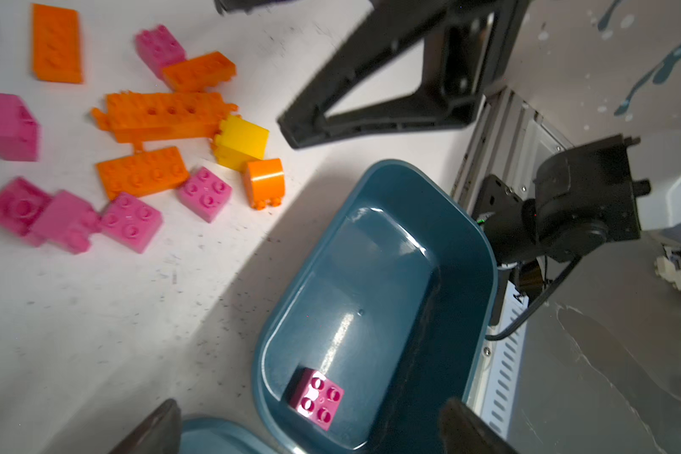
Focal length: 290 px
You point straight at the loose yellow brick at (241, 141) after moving 2.3 in left and 2.1 in up.
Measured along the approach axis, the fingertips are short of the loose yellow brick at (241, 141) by 8.2 in.
